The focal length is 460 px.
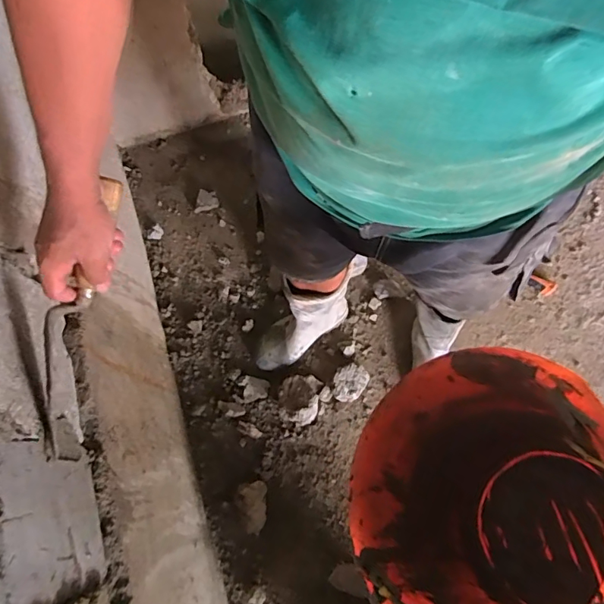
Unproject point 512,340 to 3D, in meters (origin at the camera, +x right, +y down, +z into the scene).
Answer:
(0.554, 0.101, 1.223)

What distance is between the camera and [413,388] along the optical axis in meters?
0.549

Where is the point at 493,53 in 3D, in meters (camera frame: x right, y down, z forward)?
(0.089, -0.115, 0.215)

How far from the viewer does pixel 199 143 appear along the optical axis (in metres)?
1.438

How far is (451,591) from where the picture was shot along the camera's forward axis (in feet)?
1.633

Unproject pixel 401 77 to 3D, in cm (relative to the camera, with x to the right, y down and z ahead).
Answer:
(5.0, -11.2, 23.3)

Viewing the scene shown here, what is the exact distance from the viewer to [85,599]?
49.6 centimetres

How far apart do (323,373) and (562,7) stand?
1.041 m

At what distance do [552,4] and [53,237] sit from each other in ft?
1.420

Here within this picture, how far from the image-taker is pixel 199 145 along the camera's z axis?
143.2 cm

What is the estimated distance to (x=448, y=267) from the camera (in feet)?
2.026

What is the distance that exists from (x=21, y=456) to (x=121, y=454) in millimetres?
233

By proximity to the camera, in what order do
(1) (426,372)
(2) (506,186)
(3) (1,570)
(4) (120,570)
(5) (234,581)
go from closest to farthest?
(2) (506,186) < (3) (1,570) < (1) (426,372) < (4) (120,570) < (5) (234,581)

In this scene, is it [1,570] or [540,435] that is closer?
[1,570]

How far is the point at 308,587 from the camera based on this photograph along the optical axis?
1.027 meters

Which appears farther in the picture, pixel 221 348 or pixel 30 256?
pixel 221 348

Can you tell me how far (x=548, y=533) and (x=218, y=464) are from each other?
764 mm

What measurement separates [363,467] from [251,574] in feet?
2.195

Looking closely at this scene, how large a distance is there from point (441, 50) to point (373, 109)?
0.045 metres

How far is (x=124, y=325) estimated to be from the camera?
89.5 centimetres

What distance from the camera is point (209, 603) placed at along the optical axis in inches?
34.61

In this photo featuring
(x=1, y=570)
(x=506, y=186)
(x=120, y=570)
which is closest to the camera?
(x=506, y=186)
